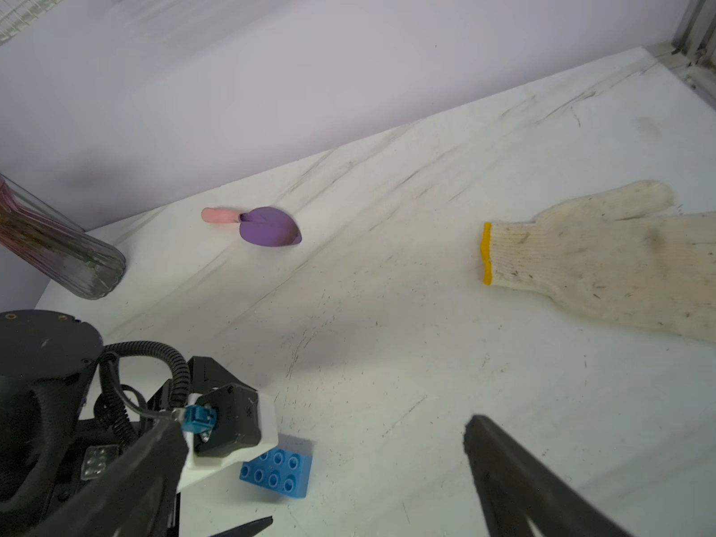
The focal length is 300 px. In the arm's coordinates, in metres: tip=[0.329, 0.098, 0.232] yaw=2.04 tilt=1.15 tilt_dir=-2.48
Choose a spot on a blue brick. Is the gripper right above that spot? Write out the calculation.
Blue brick: at (279, 470)
Going straight down, the gripper lands at: (419, 481)
Offset right in the image ~ -0.122 m
Offset up in the image ~ 0.008 m
Image right, in the arm's axes = (cos(yaw), sin(yaw)) = (cos(2.04), sin(2.04)) = (-0.452, 0.892)
Image up, in the arm's axes = (-sin(yaw), cos(yaw)) = (-0.892, -0.452)
Move = offset right * image right + offset up * image up = -0.122 * (-0.452, 0.892) + 0.008 * (-0.892, -0.452) = (0.048, -0.112) m
Target = tip + move = (0.329, 0.098) + (0.048, -0.112) = (0.377, -0.014) m
Distance to move = sqrt(0.048**2 + (-0.112)**2) = 0.122 m
Lined up (within 0.02 m)? 0.122 >= 0.02, so no
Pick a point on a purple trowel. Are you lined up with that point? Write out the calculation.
Purple trowel: at (267, 226)
Going straight down, the gripper lands at: (419, 481)
Offset right in the image ~ -0.164 m
Offset up in the image ~ 0.298 m
Image right, in the arm's axes = (cos(yaw), sin(yaw)) = (cos(2.04), sin(2.04)) = (-0.452, 0.892)
Image up, in the arm's axes = (-sin(yaw), cos(yaw)) = (-0.892, -0.452)
Move = offset right * image right + offset up * image up = -0.164 * (-0.452, 0.892) + 0.298 * (-0.892, -0.452) = (-0.192, -0.281) m
Target = tip + move = (0.329, 0.098) + (-0.192, -0.281) = (0.137, -0.183) m
Distance to move = sqrt((-0.192)**2 + (-0.281)**2) = 0.340 m
Lined up (within 0.02 m)? 0.340 >= 0.02, so no
